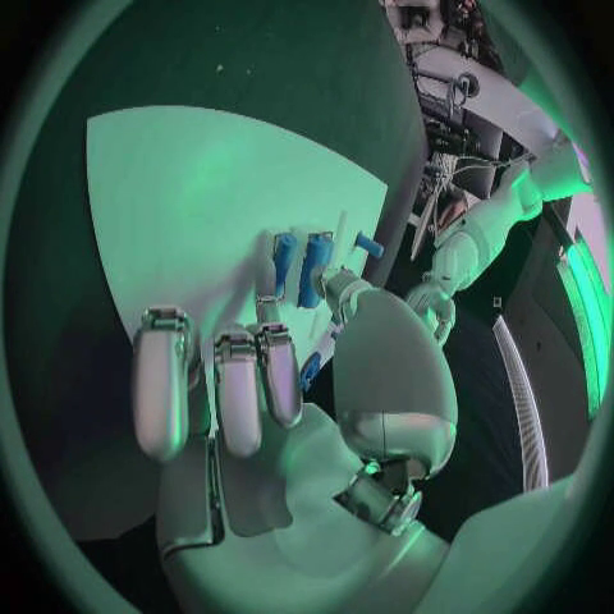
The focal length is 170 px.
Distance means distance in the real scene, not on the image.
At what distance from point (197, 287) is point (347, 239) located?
199mm

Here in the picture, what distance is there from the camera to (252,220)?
0.390ft

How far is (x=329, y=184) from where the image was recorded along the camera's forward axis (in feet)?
0.54

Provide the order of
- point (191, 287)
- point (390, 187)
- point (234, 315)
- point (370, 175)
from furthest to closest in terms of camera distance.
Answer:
1. point (390, 187)
2. point (370, 175)
3. point (234, 315)
4. point (191, 287)

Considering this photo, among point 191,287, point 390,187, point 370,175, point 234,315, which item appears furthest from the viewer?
point 390,187

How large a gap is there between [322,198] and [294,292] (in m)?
0.09

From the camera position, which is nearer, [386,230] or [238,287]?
[238,287]

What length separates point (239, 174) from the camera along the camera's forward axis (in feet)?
0.32

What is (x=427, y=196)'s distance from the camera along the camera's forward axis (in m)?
1.19

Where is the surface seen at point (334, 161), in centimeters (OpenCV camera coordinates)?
(3.3, -12.2, 15.5)

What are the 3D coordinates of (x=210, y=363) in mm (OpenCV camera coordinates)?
(-82, 41, 137)

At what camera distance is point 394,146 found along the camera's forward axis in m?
0.25

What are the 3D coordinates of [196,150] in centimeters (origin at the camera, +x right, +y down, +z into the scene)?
(-5.9, -6.9, 7.0)

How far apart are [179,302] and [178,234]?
37mm

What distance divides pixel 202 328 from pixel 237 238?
0.06 meters

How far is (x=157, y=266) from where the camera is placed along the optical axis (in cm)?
7.9

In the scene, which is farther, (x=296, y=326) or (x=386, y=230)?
(x=386, y=230)

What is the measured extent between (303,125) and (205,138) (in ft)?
0.27

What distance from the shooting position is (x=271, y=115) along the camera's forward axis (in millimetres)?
90

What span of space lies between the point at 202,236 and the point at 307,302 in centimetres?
11.4

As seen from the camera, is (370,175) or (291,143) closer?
(291,143)

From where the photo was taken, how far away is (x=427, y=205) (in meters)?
1.20

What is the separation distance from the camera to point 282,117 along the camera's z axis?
0.314 feet
